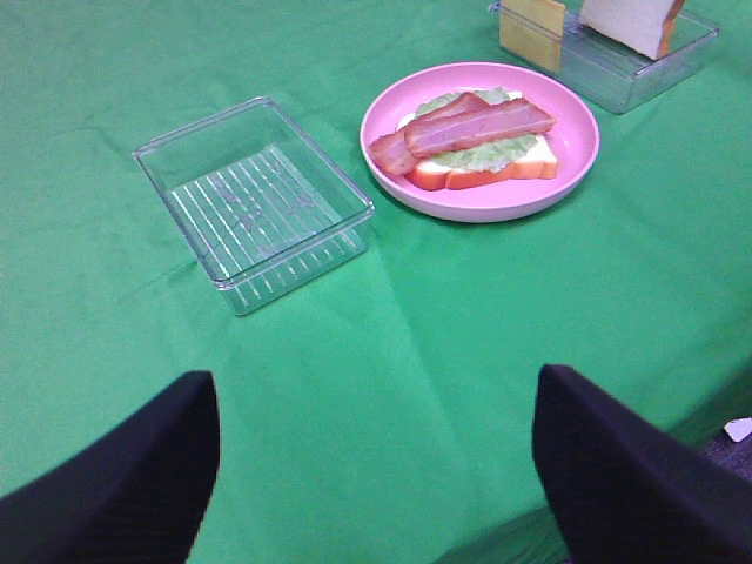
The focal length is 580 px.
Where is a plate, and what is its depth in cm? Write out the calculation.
Pixel: (505, 200)
Edges: (361, 142), (598, 142)
Apparent size = 598 − 361 = 237 px
True size ≈ 20.7 cm
Depth = focal length × true size ÷ apparent size = 580 × 20.7 ÷ 237 = 50.7 cm
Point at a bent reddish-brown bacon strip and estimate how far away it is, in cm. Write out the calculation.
Pixel: (512, 118)
Edges: (404, 142), (546, 112)
Apparent size = √((546 − 404)² + (142 − 112)²) = 145 px
True size ≈ 13.5 cm
Depth = focal length × true size ÷ apparent size = 580 × 13.5 ÷ 145 = 54.0 cm
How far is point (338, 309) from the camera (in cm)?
44.1
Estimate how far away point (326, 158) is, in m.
0.479
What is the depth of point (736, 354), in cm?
40.9
